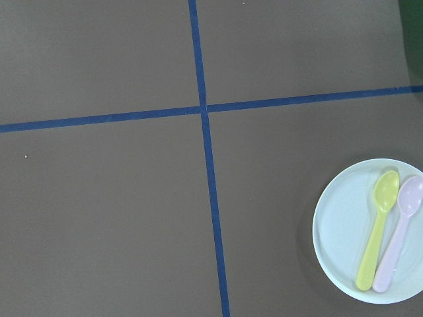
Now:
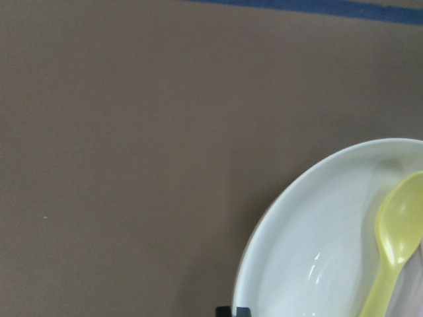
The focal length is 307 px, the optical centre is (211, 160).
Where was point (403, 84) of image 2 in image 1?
[392, 120]
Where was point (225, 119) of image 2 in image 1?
[314, 149]
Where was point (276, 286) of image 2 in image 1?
[349, 218]
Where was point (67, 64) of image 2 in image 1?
[248, 137]
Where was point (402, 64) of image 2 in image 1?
[389, 112]
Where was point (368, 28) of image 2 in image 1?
[371, 99]
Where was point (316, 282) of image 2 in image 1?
[367, 215]
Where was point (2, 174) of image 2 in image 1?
[229, 185]
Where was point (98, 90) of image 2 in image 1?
[261, 145]
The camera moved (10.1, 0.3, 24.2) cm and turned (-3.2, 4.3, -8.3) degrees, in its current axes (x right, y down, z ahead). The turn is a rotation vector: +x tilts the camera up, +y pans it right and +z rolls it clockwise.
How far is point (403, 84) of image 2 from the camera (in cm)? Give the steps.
Match in image 1: (392, 120)
Lens distortion: small
Without the rotation = (392, 120) rotated by (3.2, -4.3, 8.3) degrees = (368, 129)
Disparity in y = 129 - 84 = 45 px
Pixels from centre = 129 - 160 = -31 px
Depth = (focal length * move down - pixels from centre * move ahead) / disparity = (307 * 0.3 - (-31) * 24.2) / 45 = (92.1 - (-750.2)) / 45 = 842.3 / 45 = 18.7 cm
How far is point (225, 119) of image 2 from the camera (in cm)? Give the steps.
Match in image 1: (314, 149)
Lens distortion: small
Without the rotation = (314, 149) rotated by (3.2, -4.3, 8.3) degrees = (291, 145)
Disparity in x = 291 - 225 = 66 px
Pixels from centre = 291 - 211 = 80 px
Depth = (focal length * move right - pixels from centre * move ahead) / disparity = (307 * 10.1 - 80 * 24.2) / 66 = (3100.7 - 1936) / 66 = 1164.7 / 66 = 17.6 cm
